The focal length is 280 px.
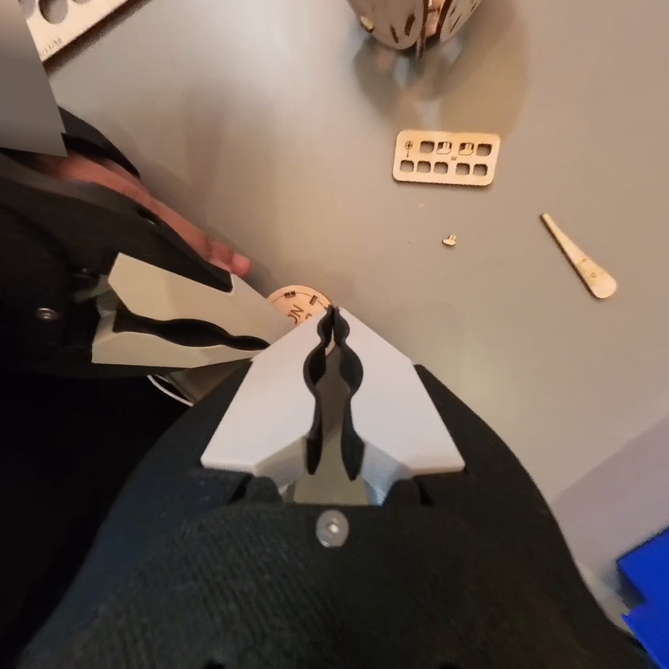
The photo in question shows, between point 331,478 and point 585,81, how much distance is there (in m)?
0.274

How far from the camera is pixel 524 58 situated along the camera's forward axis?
0.467 ft

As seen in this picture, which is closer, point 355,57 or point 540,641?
point 540,641

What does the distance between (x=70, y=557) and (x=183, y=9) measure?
30.3 centimetres

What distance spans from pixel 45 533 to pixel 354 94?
0.927 feet

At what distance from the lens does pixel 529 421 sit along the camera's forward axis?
7.11 inches

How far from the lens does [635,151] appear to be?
0.477 ft

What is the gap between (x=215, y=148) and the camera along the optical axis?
16.7 cm

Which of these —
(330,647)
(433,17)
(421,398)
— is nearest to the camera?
(330,647)

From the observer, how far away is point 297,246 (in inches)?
6.85

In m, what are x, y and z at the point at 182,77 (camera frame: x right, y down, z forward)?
(-0.087, -0.147, 0.161)

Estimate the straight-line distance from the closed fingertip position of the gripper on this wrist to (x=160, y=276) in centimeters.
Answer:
8.1

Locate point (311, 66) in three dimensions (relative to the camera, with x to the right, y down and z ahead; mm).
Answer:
(-13, -146, 153)

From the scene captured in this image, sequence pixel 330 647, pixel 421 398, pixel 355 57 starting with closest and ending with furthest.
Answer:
pixel 330 647 → pixel 421 398 → pixel 355 57

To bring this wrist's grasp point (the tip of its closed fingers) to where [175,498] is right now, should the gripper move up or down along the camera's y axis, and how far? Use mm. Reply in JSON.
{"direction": "down", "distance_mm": 48}

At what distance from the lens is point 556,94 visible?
14.4cm

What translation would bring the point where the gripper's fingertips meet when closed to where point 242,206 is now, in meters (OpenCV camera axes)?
(-0.056, -0.064, 0.020)

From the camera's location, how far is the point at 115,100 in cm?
16.7

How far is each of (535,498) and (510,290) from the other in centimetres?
13.8

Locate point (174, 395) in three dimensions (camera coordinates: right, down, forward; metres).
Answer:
(-0.114, 0.044, 0.199)

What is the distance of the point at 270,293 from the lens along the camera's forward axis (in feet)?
0.596

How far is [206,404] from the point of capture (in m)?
0.079

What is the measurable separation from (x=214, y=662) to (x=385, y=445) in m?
0.045

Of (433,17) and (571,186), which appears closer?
(433,17)

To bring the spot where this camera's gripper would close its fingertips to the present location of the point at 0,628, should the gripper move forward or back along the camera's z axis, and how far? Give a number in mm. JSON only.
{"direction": "back", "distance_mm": 26}

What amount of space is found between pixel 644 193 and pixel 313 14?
19.9 centimetres

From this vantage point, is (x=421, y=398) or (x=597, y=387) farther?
(x=597, y=387)
